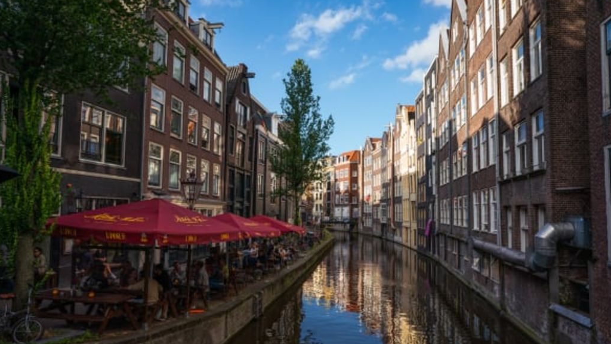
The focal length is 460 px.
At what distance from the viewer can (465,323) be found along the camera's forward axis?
1739cm

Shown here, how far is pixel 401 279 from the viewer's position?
29.1 metres

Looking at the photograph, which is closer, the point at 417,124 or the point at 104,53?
the point at 104,53

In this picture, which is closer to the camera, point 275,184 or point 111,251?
point 111,251

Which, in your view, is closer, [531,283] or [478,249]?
[531,283]

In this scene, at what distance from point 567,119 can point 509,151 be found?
183 inches

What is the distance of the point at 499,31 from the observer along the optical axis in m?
20.5

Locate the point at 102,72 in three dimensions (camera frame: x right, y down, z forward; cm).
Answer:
(-466, -228, 1048)

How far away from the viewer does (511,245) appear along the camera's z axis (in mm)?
18203

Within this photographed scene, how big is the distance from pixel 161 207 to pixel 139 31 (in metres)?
4.25

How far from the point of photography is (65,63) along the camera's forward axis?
9950 millimetres

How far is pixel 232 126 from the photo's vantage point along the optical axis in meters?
36.1

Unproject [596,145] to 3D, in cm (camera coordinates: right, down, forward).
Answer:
(721, -66, 1119)

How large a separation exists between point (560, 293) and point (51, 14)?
14708mm

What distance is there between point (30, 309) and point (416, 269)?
29.4 m

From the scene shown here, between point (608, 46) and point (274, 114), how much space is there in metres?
42.4

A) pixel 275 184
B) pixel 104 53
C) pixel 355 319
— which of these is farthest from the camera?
pixel 275 184

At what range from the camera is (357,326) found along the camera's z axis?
55.8 ft

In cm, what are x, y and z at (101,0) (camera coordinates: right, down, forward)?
(-431, -362, 961)

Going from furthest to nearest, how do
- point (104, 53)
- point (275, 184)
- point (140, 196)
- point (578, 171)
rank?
point (275, 184) → point (140, 196) → point (578, 171) → point (104, 53)

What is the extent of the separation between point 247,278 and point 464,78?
720 inches

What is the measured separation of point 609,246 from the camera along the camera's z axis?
10.5 metres

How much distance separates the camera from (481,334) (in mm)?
15868
